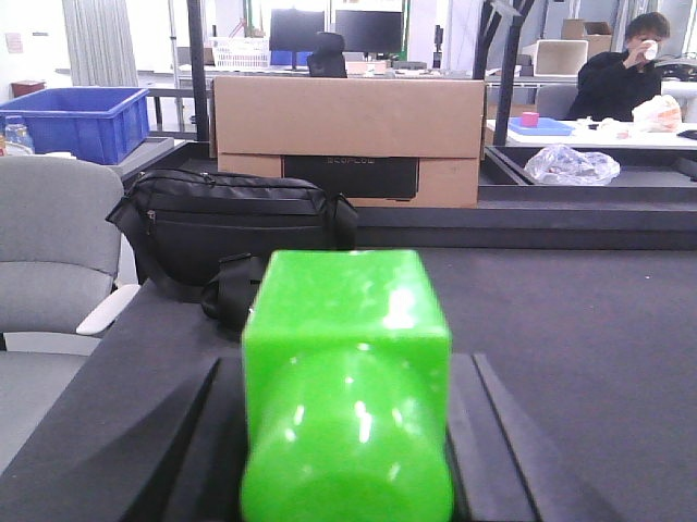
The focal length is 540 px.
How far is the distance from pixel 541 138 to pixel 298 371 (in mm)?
2122

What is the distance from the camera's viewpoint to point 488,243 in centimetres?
94.8

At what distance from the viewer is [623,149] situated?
1856 mm

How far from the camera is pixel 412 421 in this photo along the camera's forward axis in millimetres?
75

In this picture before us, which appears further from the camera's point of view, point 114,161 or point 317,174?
point 114,161

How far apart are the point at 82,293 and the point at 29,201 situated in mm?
223

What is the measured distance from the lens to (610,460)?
49.1 cm

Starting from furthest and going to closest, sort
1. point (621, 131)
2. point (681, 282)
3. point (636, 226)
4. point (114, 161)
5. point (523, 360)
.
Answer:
point (621, 131)
point (114, 161)
point (636, 226)
point (681, 282)
point (523, 360)

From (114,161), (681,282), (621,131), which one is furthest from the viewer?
(621,131)

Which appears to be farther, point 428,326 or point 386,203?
point 386,203

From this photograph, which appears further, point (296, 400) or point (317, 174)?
point (317, 174)

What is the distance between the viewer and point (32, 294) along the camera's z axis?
1150 millimetres

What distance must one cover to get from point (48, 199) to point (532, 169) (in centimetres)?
130.2

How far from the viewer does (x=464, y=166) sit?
92.2 cm

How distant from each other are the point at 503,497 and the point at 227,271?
62.4 cm

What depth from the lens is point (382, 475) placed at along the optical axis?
0.232 ft

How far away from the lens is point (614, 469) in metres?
0.480

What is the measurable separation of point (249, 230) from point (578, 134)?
5.696 feet

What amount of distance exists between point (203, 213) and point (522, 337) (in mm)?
461

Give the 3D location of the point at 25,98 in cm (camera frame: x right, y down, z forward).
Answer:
(-84.2, -37.8, 147.5)

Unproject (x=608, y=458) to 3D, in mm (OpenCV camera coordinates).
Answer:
(247, 201, 492)

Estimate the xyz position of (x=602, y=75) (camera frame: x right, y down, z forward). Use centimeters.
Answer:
(121.0, -73.3, 245.4)

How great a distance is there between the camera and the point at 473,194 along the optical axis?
93.9 cm
